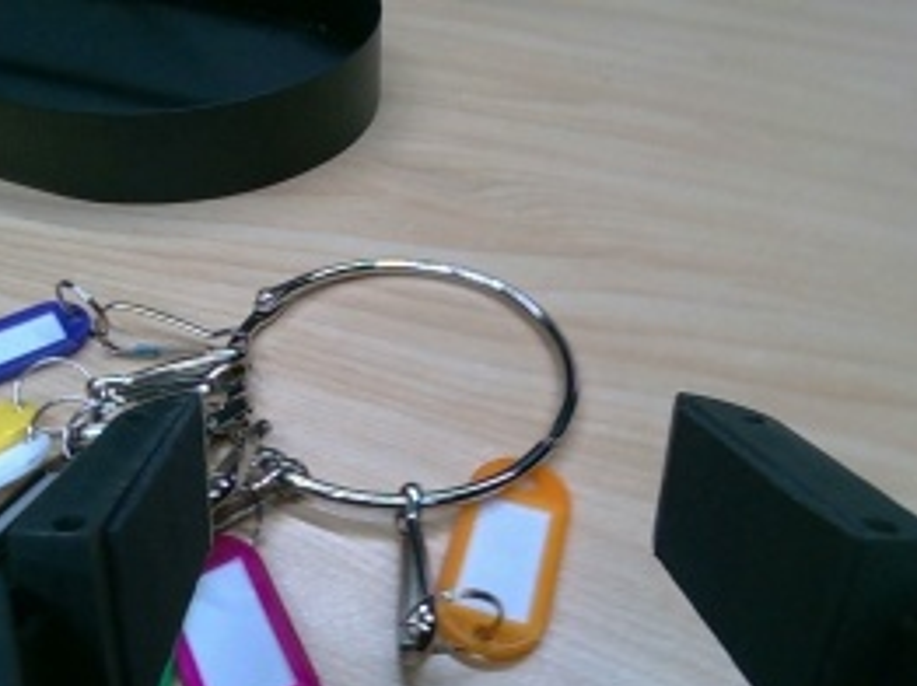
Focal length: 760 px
If a cursor that belongs on the orange tag at (505, 551) sat on the magenta tag at (246, 673) instead, which way would it be off, left or right?
Options: left | right
left
Cropping away the upper part of the picture bit by bit, which of the orange tag at (505, 551) or the magenta tag at (246, 673) is the last to remain?
Options: the magenta tag | the orange tag
the magenta tag
If a flashlight at the magenta tag at (246, 673) were aimed straight at the orange tag at (505, 551), which way across the photo would its beam point, left or right?
Options: right | left
right
